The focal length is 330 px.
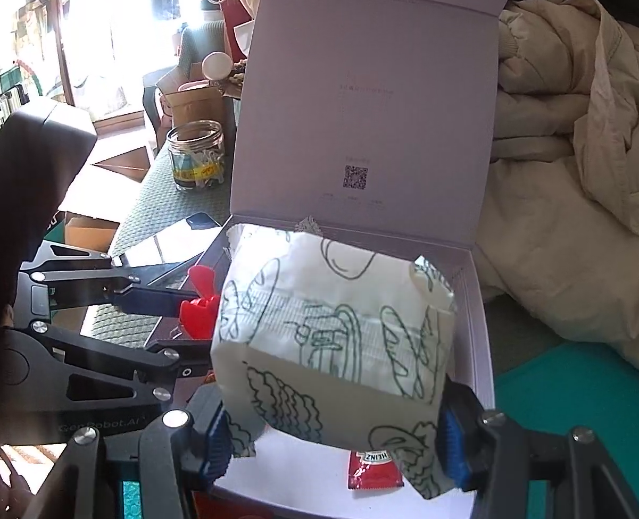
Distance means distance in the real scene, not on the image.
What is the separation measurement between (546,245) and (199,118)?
47.0 centimetres

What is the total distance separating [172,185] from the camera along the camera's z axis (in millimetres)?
436

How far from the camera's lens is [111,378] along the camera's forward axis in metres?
0.094

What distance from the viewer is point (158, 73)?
105.0 centimetres

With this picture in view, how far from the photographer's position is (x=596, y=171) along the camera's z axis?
0.667ft

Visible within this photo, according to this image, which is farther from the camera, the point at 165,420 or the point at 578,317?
the point at 578,317

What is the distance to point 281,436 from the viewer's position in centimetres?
20.1

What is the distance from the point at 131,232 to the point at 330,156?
10.60 inches

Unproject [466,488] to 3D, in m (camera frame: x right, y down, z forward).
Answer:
(0.036, 0.058, 0.061)

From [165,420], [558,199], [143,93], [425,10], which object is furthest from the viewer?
[143,93]

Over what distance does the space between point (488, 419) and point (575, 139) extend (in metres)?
0.296

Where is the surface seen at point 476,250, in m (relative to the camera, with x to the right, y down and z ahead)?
(0.144, -0.009, 0.276)

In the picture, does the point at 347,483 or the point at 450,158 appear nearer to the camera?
the point at 347,483

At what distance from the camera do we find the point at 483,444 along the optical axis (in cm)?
6.8

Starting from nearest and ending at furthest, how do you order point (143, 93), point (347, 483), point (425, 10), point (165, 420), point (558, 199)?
point (165, 420), point (347, 483), point (425, 10), point (558, 199), point (143, 93)

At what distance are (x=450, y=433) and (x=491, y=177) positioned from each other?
27.5cm

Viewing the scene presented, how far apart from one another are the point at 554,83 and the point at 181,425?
1.254 ft

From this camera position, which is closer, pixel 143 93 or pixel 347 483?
pixel 347 483

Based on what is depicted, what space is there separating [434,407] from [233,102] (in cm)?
49.6

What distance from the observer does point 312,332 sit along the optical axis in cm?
8.0

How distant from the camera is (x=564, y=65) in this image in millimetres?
214

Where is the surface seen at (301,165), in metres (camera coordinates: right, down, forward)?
(-0.016, -0.081, 0.275)

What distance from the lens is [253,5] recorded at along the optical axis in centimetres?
25.5
